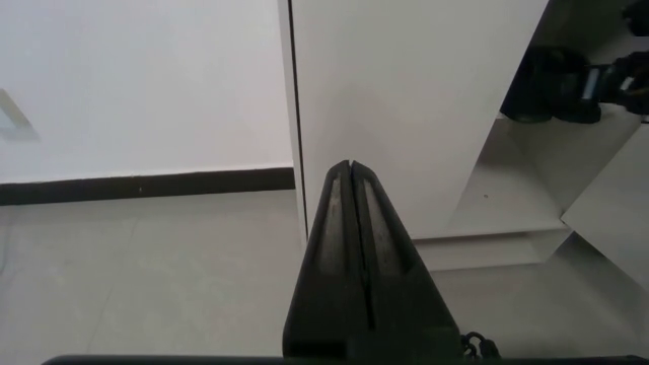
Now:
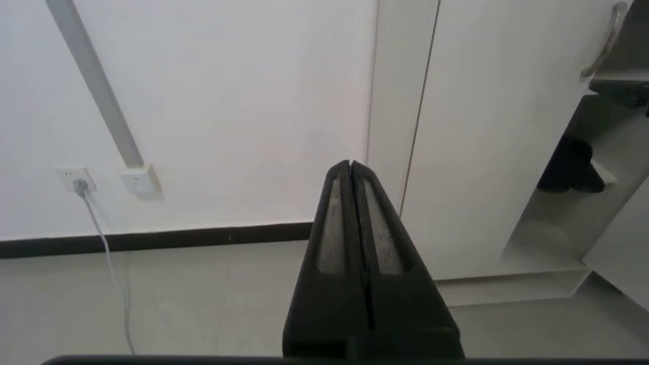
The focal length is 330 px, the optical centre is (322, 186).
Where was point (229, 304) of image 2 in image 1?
[126, 268]
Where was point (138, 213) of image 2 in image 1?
[10, 158]
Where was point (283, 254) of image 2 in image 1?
[204, 210]
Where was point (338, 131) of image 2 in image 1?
[243, 44]
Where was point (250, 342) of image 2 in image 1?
[144, 314]
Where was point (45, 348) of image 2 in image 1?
out of view
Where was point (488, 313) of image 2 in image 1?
[442, 282]
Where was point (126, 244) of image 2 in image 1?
[7, 197]
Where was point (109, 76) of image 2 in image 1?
out of view
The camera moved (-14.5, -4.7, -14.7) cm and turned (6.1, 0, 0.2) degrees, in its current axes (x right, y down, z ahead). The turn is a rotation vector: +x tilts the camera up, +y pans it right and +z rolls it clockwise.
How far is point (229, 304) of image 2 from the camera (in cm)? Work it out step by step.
In image 1: (126, 268)
Lens distortion: small
Corrected for the turn = (126, 268) rotated by (-6.1, 0, -0.2) degrees = (120, 307)
Disparity in x = 120 - 229 = -109 px
Pixels from centre = 120 - 322 = -202 px
Depth = (focal length * move right - pixels from centre * move ahead) / disparity = (330 * (-14.5) - (-202) * (-14.7)) / (-109) = (-4785 - 2969.4) / (-109) = -7754.4 / (-109) = 71.1 cm
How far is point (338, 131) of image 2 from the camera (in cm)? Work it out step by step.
In image 1: (243, 44)
Lens distortion: small
Corrected for the turn = (243, 44) rotated by (-6.1, 0, -0.2) degrees = (246, 84)
Disparity in x = 246 - 338 = -92 px
Pixels from centre = 246 - 322 = -76 px
Depth = (focal length * move right - pixels from centre * move ahead) / disparity = (330 * (-14.5) - (-76) * (-14.7)) / (-92) = (-4785 - 1117.2) / (-92) = -5902.2 / (-92) = 64.2 cm
